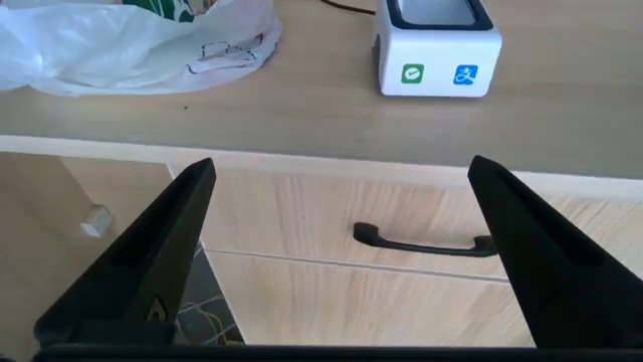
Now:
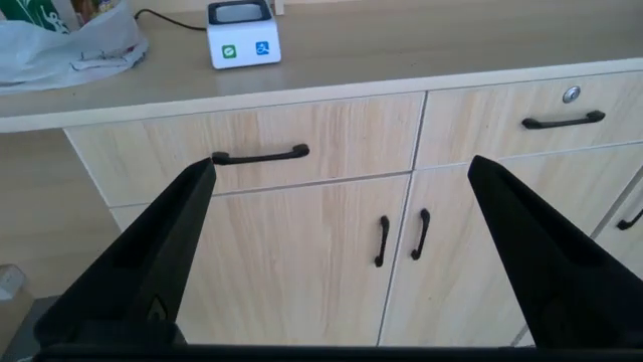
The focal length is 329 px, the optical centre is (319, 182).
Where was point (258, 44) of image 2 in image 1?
[461, 69]
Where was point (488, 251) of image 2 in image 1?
out of view
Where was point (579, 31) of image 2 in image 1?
out of view
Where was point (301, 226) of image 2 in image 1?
[434, 310]
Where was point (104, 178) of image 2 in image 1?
[207, 223]
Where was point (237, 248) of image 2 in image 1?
[342, 312]
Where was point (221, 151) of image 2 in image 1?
[369, 223]
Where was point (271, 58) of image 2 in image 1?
[474, 91]
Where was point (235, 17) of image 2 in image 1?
[432, 17]
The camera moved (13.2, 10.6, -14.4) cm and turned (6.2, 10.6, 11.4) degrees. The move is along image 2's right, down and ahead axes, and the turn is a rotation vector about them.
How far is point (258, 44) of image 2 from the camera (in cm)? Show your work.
Match in image 1: (461, 69)
Lens distortion: small
With the camera's turn undone = (461, 69) rotated by (-6.2, -10.6, -11.4) degrees = (371, 94)
Shift in x = 371 - 258 = 113 px
Pixels from centre = 371 - 319 = 52 px
Depth = (focal length · move right - pixels from centre · move ahead) / shift = (329 · 13.2 - 52 · (-14.4)) / 113 = (4342.8 - (-748.8)) / 113 = 5091.6 / 113 = 45.1 cm
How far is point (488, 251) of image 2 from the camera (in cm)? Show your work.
Match in image 1: out of view, so can't triangulate
Depth by eye ≈ 72.2 cm
